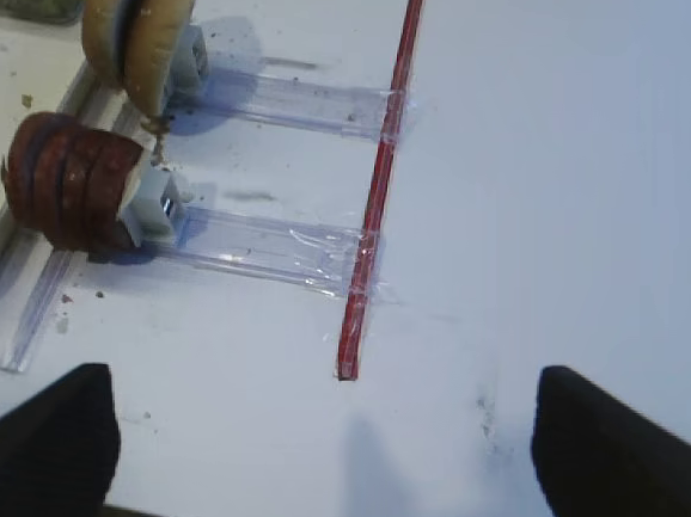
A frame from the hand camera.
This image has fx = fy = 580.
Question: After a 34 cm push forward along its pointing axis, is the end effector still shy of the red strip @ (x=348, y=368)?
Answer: No

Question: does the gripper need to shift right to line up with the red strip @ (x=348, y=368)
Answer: Yes

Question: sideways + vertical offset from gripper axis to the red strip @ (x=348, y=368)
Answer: Right 1.2 cm, down 9.2 cm

